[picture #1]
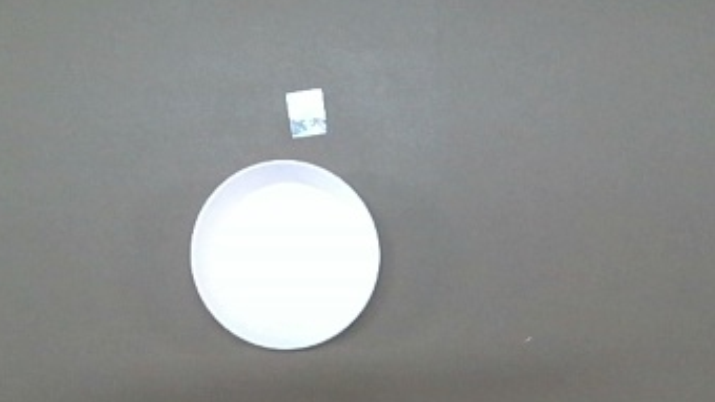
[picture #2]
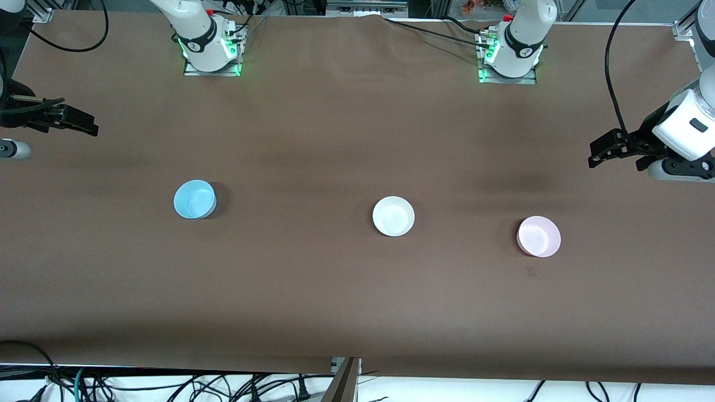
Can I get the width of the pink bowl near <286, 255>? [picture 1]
12.8 cm

